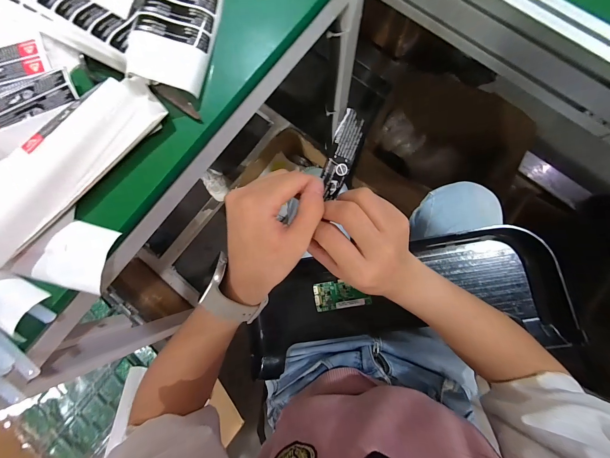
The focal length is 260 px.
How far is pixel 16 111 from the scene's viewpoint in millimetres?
313

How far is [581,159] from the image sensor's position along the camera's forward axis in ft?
3.605

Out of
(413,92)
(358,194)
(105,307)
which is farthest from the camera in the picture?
(413,92)

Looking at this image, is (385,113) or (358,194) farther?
(385,113)

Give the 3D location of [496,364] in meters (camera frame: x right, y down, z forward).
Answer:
(0.205, 0.145, 0.281)

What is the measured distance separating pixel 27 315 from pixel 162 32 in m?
0.352

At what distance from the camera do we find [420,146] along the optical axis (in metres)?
1.000

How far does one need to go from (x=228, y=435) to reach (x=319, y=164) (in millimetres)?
931

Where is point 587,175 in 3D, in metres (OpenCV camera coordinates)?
(1.202, -0.225, 1.115)

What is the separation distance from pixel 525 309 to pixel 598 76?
327 millimetres

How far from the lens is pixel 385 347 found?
1.362 ft

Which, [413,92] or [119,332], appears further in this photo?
[413,92]

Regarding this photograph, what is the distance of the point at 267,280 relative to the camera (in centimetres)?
21.6

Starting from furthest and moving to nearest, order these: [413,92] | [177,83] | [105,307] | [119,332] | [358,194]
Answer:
[413,92] > [105,307] > [119,332] > [177,83] > [358,194]

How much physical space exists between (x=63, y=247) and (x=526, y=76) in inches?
25.20

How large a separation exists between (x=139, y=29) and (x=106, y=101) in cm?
9.1

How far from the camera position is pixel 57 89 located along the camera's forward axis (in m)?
0.315

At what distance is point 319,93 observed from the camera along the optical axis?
3.840 ft

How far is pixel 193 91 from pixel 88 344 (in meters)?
0.486

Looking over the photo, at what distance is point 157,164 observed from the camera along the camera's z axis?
1.062ft

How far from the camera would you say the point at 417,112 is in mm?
955

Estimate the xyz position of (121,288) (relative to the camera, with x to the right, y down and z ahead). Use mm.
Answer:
(-584, 190, 833)

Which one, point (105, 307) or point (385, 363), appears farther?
point (105, 307)
